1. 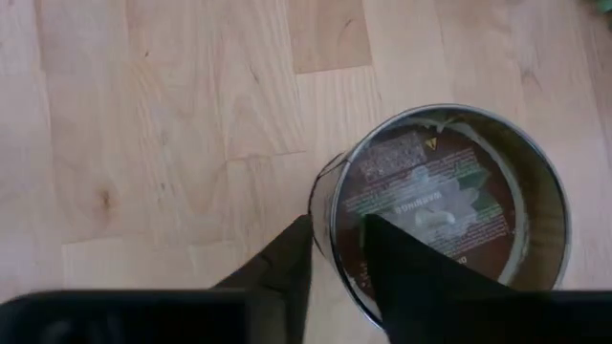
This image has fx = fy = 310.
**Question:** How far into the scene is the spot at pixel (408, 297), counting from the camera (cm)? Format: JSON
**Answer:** {"estimate_cm": 6.9}

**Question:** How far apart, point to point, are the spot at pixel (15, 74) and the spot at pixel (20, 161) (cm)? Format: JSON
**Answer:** {"estimate_cm": 5.0}

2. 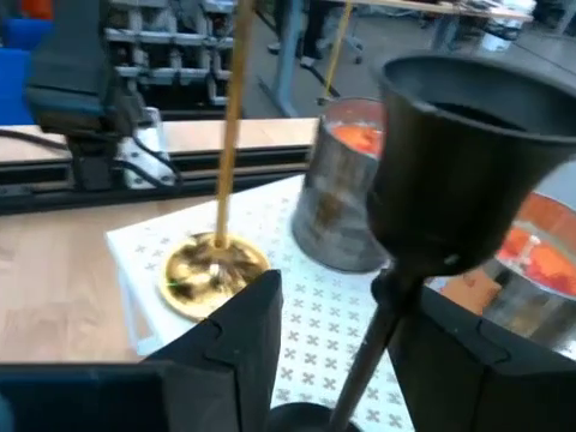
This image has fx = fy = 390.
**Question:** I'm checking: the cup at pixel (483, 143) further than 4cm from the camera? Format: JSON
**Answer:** {"estimate": true}

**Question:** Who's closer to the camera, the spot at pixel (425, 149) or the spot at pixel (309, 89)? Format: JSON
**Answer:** {"estimate": "spot at pixel (425, 149)"}

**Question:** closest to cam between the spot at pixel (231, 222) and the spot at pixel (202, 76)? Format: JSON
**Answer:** {"estimate": "spot at pixel (231, 222)"}

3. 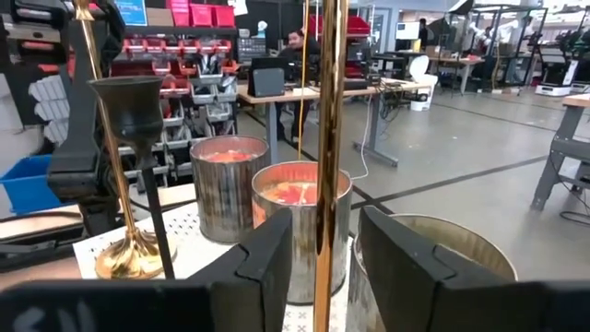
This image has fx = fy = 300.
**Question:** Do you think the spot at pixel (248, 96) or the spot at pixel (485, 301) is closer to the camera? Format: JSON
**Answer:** {"estimate": "spot at pixel (485, 301)"}

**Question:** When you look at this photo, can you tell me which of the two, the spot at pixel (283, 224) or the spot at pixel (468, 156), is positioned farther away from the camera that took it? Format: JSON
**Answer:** {"estimate": "spot at pixel (468, 156)"}

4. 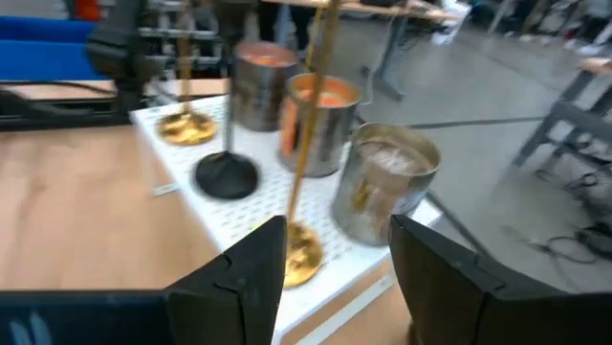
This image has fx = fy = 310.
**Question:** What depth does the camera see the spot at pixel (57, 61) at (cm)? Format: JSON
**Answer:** {"estimate_cm": 177.2}

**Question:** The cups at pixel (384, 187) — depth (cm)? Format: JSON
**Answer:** {"estimate_cm": 24.0}

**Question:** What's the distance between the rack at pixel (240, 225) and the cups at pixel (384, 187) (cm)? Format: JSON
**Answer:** {"estimate_cm": 12.9}

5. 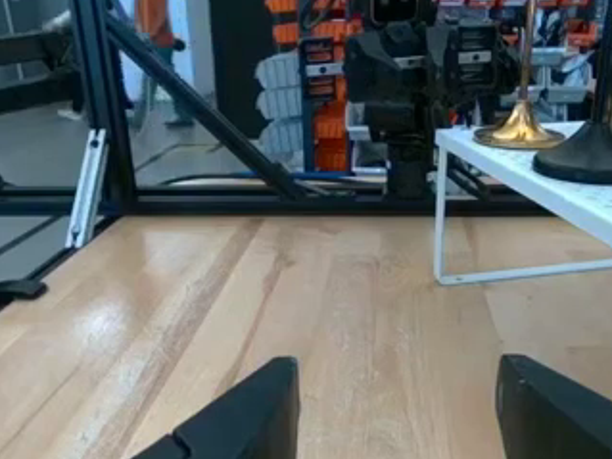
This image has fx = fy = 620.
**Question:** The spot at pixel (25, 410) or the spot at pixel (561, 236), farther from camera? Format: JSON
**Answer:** {"estimate": "spot at pixel (561, 236)"}

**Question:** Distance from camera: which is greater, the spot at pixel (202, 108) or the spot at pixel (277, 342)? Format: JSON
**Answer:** {"estimate": "spot at pixel (202, 108)"}

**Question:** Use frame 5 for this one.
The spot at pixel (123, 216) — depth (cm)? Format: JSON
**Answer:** {"estimate_cm": 80.0}

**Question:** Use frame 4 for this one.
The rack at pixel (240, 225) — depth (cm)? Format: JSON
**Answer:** {"estimate_cm": 27.3}

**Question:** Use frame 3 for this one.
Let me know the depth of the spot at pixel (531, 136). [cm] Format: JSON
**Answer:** {"estimate_cm": 370.4}

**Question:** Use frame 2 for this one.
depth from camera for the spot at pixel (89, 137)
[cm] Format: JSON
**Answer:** {"estimate_cm": 39.7}

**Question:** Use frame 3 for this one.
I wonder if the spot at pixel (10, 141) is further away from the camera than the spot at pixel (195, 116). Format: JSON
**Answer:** {"estimate": true}

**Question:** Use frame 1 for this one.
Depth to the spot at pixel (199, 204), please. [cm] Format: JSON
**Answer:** {"estimate_cm": 17.2}

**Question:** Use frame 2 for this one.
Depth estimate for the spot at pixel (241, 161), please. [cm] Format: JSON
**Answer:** {"estimate_cm": 53.2}

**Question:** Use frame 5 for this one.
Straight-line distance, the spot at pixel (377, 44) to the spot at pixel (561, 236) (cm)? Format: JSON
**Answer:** {"estimate_cm": 29.0}

